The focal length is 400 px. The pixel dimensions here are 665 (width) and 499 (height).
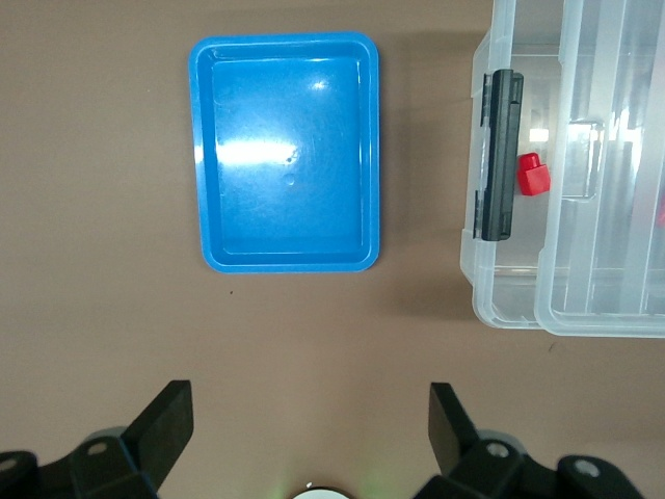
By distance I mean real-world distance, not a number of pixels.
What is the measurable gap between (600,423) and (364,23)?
73.6 cm

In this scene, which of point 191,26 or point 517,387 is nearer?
point 191,26

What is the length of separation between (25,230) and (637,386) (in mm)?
1016

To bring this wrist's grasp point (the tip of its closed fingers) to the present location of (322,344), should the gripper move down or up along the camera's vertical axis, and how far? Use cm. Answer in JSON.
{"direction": "down", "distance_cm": 8.4}

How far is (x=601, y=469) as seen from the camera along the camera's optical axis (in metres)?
0.093

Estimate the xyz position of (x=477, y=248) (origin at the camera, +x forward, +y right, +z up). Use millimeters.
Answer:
(455, 160, 6)

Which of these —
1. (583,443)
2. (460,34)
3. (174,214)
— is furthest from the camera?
(583,443)

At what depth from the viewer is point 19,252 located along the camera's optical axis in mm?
637

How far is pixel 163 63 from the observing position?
0.582 meters

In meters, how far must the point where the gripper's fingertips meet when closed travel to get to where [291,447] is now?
0.593

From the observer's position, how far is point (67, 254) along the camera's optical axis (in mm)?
636

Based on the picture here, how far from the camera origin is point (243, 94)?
587mm

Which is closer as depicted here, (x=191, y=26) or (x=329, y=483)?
(x=191, y=26)

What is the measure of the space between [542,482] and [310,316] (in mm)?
555

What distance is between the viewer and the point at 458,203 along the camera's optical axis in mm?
607

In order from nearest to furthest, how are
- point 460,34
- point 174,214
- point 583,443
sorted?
point 460,34 → point 174,214 → point 583,443

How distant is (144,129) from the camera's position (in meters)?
0.599

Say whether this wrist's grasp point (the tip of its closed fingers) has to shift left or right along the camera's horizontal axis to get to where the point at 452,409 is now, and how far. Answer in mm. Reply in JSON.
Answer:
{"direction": "right", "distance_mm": 47}

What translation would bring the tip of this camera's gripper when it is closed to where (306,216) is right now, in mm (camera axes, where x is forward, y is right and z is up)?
(452, -35, 119)

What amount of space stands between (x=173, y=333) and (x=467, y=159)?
537 mm

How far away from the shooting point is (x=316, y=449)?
0.687 m

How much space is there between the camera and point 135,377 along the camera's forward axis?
0.672m

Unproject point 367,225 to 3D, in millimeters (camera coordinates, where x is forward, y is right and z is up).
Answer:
(592, 46, 42)

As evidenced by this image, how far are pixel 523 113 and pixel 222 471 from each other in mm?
758

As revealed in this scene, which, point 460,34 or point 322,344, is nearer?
point 460,34

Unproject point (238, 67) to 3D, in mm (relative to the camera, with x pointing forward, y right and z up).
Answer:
(580, -141, 271)

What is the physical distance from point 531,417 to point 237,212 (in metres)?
0.586
